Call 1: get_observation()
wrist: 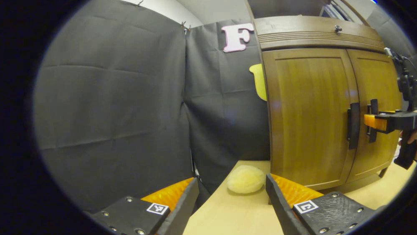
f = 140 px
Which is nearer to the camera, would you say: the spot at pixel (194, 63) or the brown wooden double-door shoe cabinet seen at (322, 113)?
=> brown wooden double-door shoe cabinet seen at (322, 113)
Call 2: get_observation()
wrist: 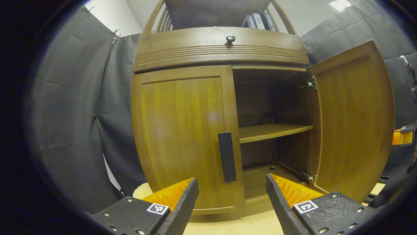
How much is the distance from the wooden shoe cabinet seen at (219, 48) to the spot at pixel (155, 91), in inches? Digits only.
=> 8.7
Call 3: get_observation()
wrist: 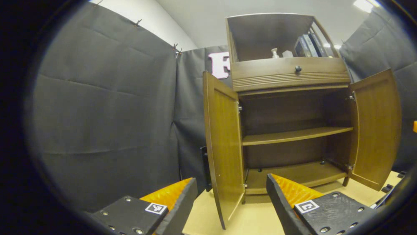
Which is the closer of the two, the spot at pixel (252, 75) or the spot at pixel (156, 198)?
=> spot at pixel (156, 198)
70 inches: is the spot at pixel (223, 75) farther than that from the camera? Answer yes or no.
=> no
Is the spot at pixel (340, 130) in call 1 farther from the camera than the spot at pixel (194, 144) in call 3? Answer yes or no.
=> no
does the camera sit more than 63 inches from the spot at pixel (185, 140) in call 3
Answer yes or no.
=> no
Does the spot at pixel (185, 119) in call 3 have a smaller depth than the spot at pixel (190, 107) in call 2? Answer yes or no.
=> no
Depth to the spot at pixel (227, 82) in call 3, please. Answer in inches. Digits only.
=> 45.2
